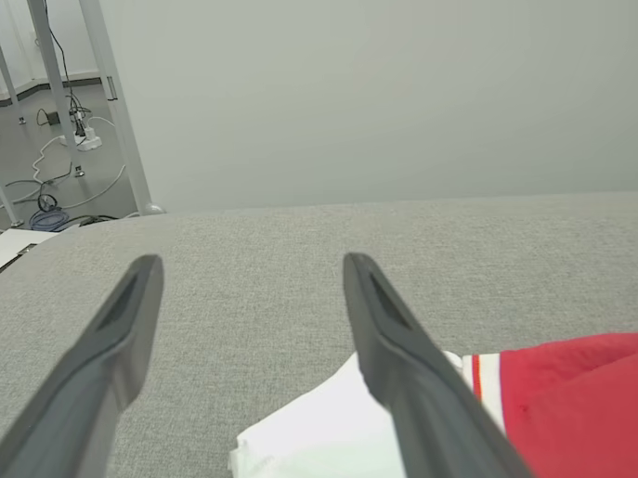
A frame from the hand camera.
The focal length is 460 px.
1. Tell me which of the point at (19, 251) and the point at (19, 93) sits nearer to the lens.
The point at (19, 251)
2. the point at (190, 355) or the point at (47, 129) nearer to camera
The point at (190, 355)
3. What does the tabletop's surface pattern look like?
Fine grey speckled texture
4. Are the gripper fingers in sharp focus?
No, they are blurry
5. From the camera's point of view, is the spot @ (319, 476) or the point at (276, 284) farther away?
The point at (276, 284)
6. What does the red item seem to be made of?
It seems to be made of soft fabric.
